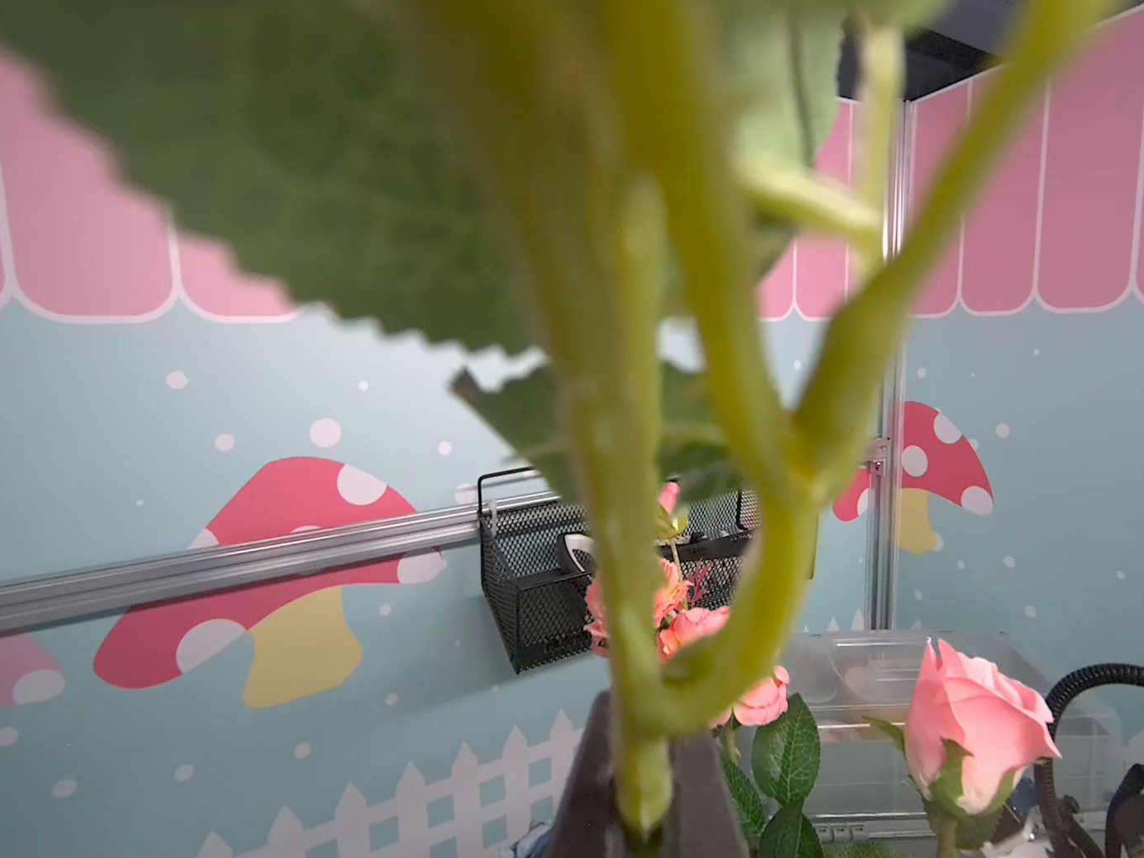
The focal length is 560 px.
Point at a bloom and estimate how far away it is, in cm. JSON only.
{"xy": [972, 709], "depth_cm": 22.1}
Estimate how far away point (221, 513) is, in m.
0.530
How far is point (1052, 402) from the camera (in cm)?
72.6
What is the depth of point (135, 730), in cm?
51.4
